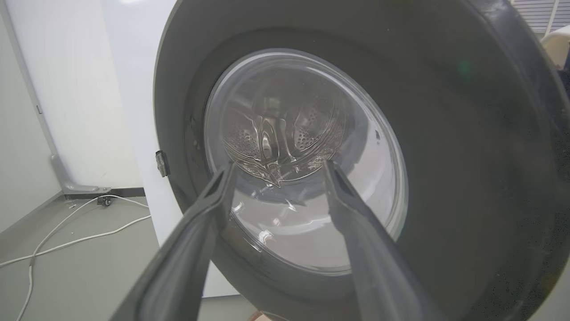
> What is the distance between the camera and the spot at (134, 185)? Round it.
108 cm
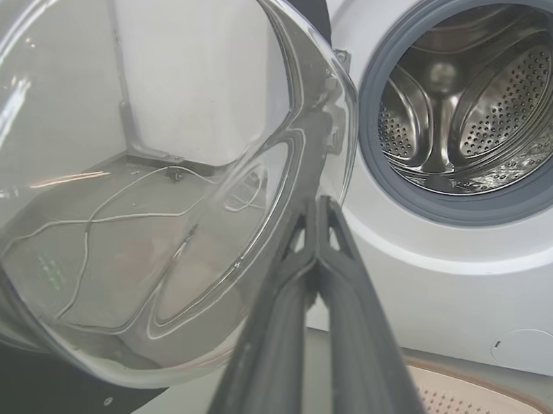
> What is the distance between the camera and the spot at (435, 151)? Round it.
83 cm
